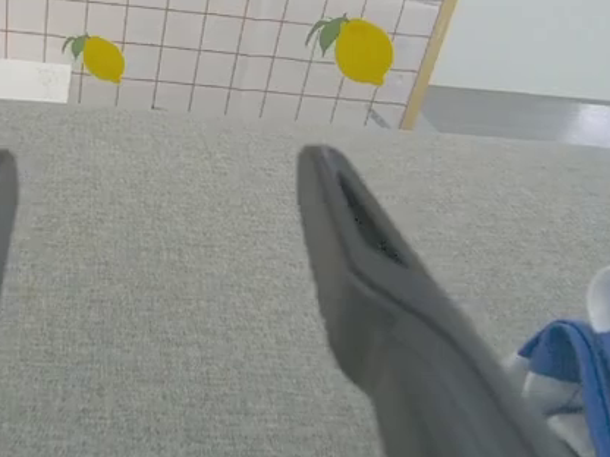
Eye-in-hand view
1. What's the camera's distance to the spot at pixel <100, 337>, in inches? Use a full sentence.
In camera coordinates, the spot at pixel <100, 337> has a depth of 10.0 in.
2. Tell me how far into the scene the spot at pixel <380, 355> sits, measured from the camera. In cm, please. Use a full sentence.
The spot at pixel <380, 355> lies at roughly 9.0 cm from the camera.
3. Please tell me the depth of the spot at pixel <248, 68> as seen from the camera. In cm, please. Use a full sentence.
The z-distance from the camera to the spot at pixel <248, 68> is 93.7 cm.
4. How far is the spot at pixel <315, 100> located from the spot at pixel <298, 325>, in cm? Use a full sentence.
The distance of the spot at pixel <315, 100> from the spot at pixel <298, 325> is about 73.3 cm.
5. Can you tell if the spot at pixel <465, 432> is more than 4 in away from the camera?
No
